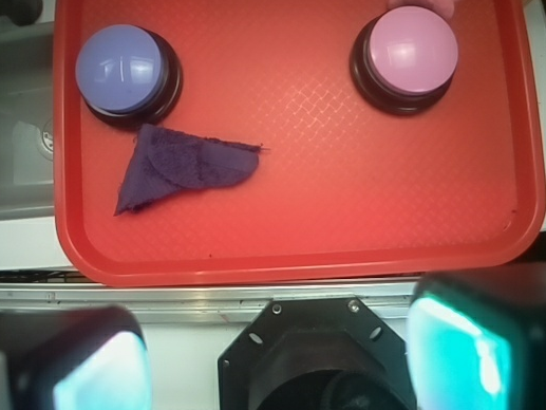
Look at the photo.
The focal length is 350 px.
Q1. Find the distance between the red tray at (309, 210) and the camera.
A1. about 28.6 centimetres

Q2. distance camera the pink-topped button at (410, 51)
A2. about 25.3 centimetres

Q3. the depth at the purple button at (123, 72)?
A3. about 26.1 centimetres

Q4. Which is farther away in this picture, point (437, 80) or point (194, 32)?
A4. point (194, 32)

Q5. camera to the dark purple-blue terry rag at (180, 166) distance pls
A5. about 26.7 centimetres

Q6. Looking at this photo, what's the depth of point (366, 73)?
A6. about 26.7 centimetres

Q7. distance camera point (294, 29)
A7. about 29.3 centimetres

